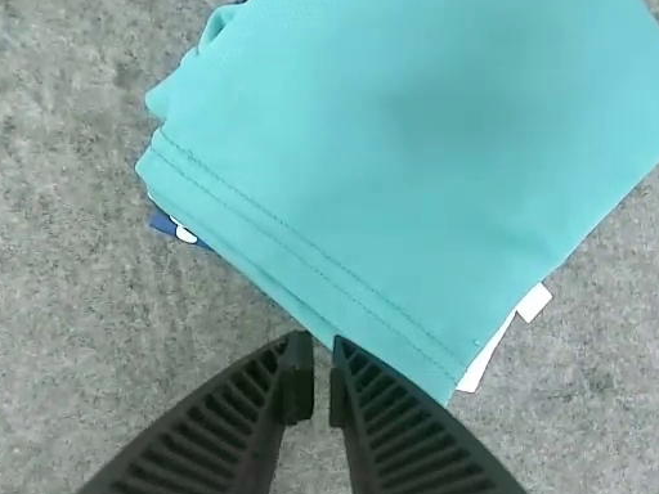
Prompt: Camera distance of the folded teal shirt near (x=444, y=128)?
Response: Relative to the camera, the folded teal shirt near (x=444, y=128) sits at a depth of 198 millimetres.

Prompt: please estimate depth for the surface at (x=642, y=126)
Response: Along the camera's viewing axis, the surface at (x=642, y=126) is 203 millimetres out.

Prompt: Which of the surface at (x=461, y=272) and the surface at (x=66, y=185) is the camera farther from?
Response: Between the surface at (x=461, y=272) and the surface at (x=66, y=185), the object deeper in the scene is the surface at (x=66, y=185).

